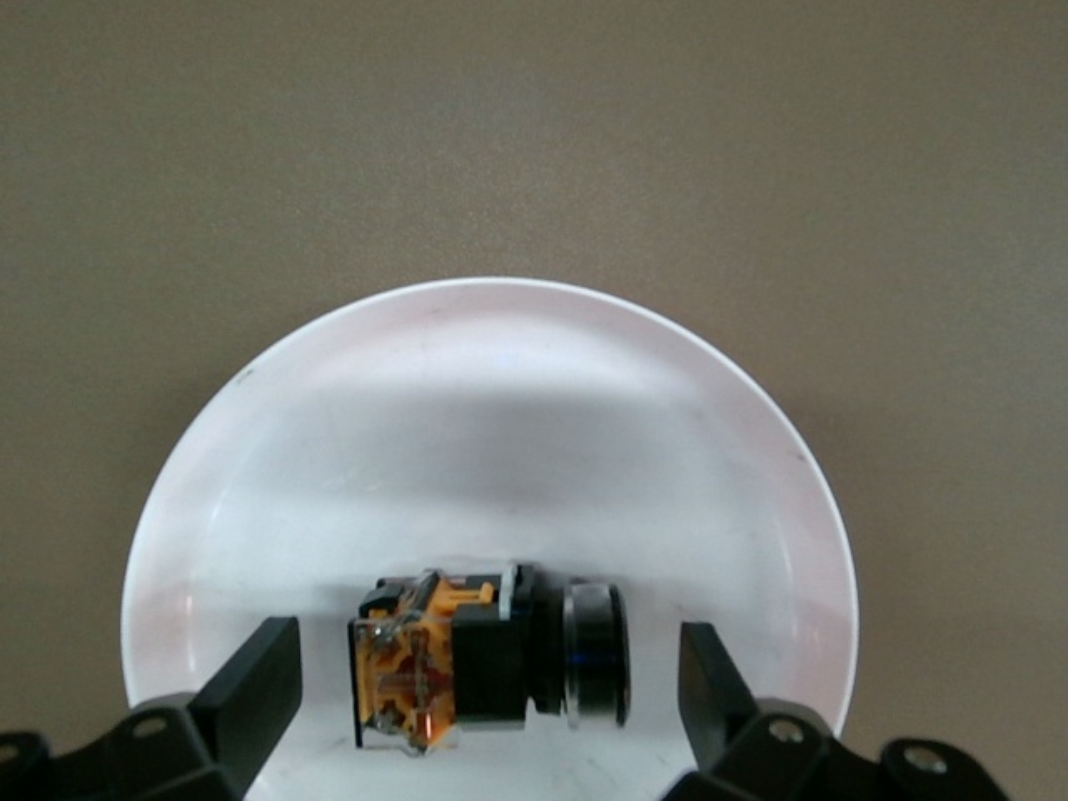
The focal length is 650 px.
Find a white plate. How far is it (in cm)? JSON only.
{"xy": [469, 424], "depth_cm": 17.3}
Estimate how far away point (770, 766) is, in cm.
9.7
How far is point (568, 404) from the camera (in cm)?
17.2
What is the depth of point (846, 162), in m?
0.17
